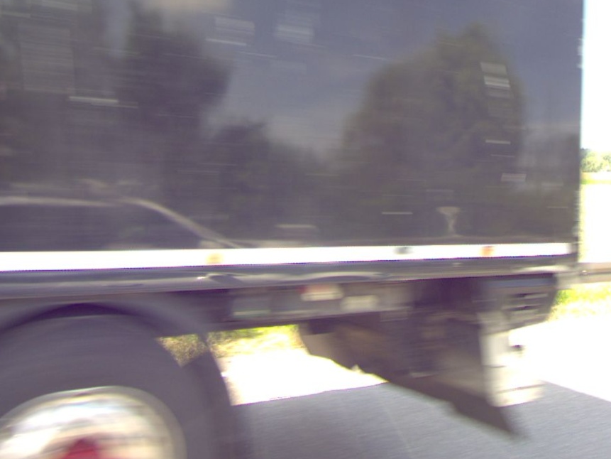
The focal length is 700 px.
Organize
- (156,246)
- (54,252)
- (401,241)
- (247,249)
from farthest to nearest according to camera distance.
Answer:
(401,241), (247,249), (156,246), (54,252)

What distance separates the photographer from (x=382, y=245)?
292 centimetres

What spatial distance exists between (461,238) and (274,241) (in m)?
0.93

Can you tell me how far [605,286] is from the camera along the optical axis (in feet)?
14.3

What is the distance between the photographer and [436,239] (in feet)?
10.0

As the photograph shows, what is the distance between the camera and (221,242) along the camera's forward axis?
257 cm

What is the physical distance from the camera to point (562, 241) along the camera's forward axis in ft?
11.4

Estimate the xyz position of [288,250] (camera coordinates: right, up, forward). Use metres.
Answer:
(-0.06, -0.08, 2.72)

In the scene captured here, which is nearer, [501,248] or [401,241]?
[401,241]

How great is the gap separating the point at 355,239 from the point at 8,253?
129cm

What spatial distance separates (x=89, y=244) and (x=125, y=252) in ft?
0.40

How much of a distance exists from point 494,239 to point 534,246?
10.7 inches

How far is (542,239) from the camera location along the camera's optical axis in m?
3.41

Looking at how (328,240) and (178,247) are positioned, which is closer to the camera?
(178,247)

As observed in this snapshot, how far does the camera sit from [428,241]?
306 cm

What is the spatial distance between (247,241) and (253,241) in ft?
0.08

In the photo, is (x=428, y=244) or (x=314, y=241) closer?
(x=314, y=241)

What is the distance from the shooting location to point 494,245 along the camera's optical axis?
3.24 m

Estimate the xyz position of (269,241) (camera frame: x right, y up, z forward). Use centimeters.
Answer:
(-14, -4, 268)

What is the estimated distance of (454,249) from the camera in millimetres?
3107

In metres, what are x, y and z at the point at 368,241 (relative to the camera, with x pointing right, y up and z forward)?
(0.26, -0.05, 2.89)

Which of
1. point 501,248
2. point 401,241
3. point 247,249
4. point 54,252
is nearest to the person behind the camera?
point 54,252

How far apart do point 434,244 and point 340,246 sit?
1.61ft
